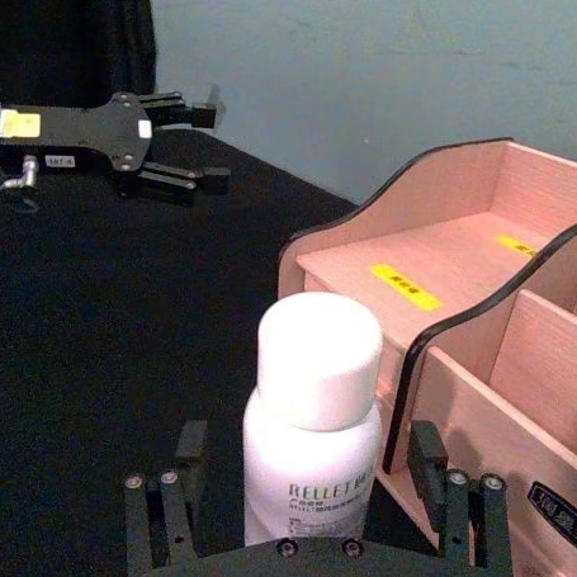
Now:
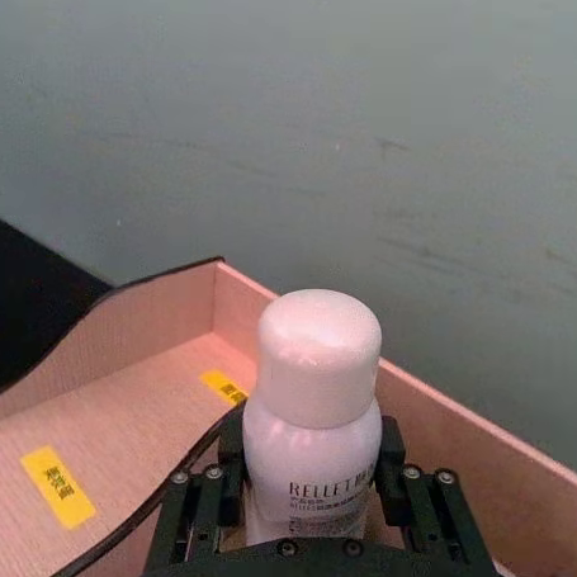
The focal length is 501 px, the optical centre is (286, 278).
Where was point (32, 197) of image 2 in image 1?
[277, 126]
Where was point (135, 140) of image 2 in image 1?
[399, 56]
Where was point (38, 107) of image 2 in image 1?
[299, 39]
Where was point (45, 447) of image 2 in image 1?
[383, 264]
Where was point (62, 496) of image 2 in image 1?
[412, 292]
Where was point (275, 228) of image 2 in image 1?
[549, 124]
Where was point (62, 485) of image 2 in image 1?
[408, 286]
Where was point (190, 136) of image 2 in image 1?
[463, 43]
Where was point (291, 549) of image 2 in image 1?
on the gripper
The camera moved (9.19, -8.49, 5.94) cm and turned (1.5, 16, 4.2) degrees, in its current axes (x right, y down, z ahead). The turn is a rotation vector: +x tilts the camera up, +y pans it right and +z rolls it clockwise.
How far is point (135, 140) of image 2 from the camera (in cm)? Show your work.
Same point in image 1: (399, 56)
Lens distortion: small
Corrected for the turn = (399, 56) rotated by (-1.5, -16, -4.2) degrees = (241, 73)
Disparity in x = 241 − 135 = 106 px
Pixels from centre = 241 − 286 = -45 px
Depth = (focal length × move right − pixels from centre × move ahead) ÷ disparity = (501 × 9.19 − (-45) × 5.94) ÷ 106 = (4604.19 − (-267.3)) ÷ 106 = 4871.49 ÷ 106 = 46.0 cm
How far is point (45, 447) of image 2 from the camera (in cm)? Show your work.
Same point in image 1: (383, 264)
Lens distortion: small
Corrected for the turn = (383, 264) rotated by (-1.5, -16, -4.2) degrees = (241, 275)
Disparity in x = 241 − 45 = 196 px
Pixels from centre = 241 − 286 = -45 px
Depth = (focal length × move right − pixels from centre × move ahead) ÷ disparity = (501 × 9.19 − (-45) × 5.94) ÷ 196 = (4604.19 − (-267.3)) ÷ 196 = 4871.49 ÷ 196 = 24.9 cm
